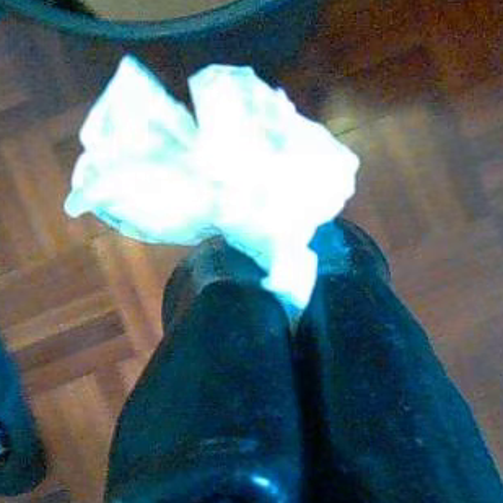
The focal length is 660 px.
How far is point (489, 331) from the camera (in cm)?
62.7
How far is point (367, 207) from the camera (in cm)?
62.2
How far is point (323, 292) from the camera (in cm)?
6.6
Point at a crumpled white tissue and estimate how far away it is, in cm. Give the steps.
Position in the image: (218, 174)
Edges: (90, 110), (332, 219)
Apparent span = √((332 − 90)² + (219 − 110)²) = 265 px
True span ≈ 3.3 cm
Depth = focal length × true span ÷ apparent span = 660 × 3.3 ÷ 265 = 8.2 cm
